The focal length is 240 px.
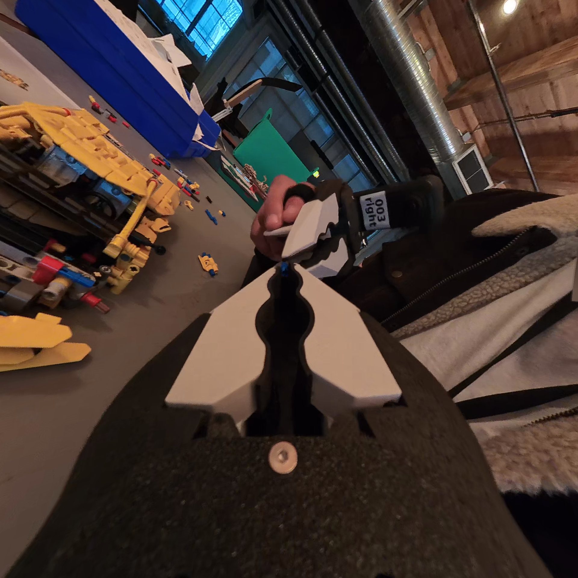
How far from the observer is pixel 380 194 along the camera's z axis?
251mm

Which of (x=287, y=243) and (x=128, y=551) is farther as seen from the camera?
(x=287, y=243)

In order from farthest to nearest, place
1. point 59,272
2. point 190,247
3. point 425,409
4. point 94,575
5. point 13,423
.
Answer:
point 190,247
point 59,272
point 13,423
point 425,409
point 94,575

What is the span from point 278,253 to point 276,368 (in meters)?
0.122

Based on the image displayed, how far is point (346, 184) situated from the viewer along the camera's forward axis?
0.245m

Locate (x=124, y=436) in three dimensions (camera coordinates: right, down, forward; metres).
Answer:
(-0.038, 0.034, 0.057)

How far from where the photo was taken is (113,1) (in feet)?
3.223

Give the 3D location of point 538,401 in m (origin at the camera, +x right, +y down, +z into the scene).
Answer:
(0.200, 0.090, 0.194)

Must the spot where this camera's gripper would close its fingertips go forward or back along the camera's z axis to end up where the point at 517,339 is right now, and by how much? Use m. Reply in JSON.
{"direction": "forward", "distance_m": 0.088}

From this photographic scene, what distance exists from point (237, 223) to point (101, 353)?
45.1 cm

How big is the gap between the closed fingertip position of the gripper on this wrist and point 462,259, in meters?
0.297

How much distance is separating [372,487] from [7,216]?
0.193 metres

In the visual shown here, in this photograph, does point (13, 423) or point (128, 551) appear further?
point (13, 423)

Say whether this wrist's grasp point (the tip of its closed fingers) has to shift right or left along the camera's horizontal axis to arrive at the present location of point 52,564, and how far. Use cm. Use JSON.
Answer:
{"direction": "left", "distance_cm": 3.8}

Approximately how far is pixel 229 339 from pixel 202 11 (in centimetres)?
734.7

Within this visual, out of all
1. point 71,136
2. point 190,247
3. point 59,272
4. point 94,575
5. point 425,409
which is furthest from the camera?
point 190,247

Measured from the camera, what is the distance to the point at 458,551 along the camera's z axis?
0.039 metres

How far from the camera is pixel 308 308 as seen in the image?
0.327ft

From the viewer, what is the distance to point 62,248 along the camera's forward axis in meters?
0.145

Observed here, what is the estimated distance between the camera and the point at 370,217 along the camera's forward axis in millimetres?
270

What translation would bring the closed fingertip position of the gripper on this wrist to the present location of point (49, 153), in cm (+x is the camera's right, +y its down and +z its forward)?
(-16.9, -8.1, 1.8)

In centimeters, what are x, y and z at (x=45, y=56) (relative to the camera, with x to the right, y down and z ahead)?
(-35.4, -33.8, 35.2)

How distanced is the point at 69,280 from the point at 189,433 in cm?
13.1

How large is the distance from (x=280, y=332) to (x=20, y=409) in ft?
0.731

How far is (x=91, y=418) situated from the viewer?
4.91 inches

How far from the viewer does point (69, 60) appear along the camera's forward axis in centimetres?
39.2

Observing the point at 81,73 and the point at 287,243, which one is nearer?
the point at 287,243
